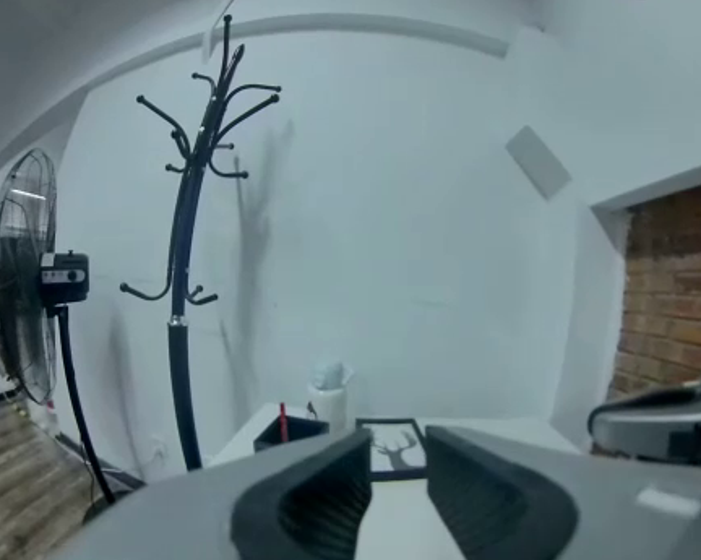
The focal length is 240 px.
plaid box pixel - not in frame
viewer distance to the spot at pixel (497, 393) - 65.1 cm
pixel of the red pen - (284, 424)
